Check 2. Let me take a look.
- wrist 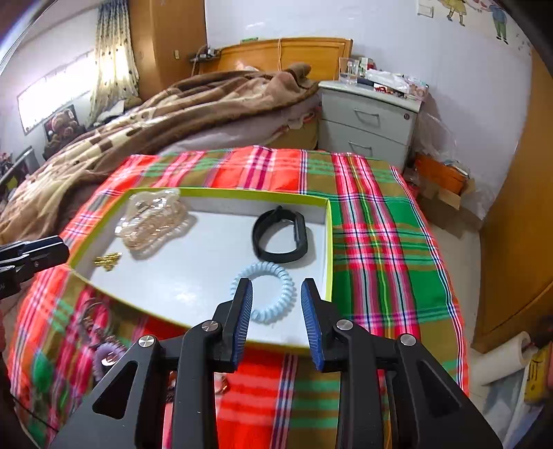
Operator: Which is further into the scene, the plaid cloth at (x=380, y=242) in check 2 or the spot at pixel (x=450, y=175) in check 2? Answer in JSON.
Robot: {"value": "spot at pixel (x=450, y=175) in check 2"}
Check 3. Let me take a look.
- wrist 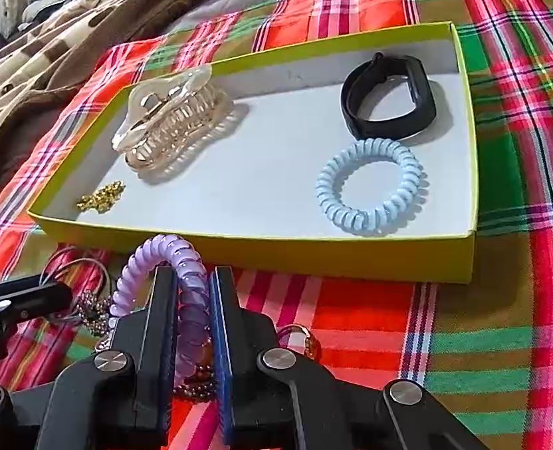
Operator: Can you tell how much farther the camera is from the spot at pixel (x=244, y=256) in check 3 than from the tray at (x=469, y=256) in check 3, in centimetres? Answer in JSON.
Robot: {"value_cm": 4.8}
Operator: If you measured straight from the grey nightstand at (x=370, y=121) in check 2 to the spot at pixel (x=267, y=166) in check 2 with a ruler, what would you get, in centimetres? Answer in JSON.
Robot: {"value_cm": 59.6}
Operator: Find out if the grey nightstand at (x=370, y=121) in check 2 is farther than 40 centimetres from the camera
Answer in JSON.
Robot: {"value": true}
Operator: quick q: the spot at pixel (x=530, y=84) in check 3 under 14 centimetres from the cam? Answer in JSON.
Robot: {"value": false}
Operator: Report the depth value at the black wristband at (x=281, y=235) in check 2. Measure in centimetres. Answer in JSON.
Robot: {"value_cm": 22.3}
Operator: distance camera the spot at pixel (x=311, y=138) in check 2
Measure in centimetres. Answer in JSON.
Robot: {"value_cm": 84.1}
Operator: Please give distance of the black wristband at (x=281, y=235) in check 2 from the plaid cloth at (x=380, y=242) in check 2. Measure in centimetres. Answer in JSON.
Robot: {"value_cm": 10.8}
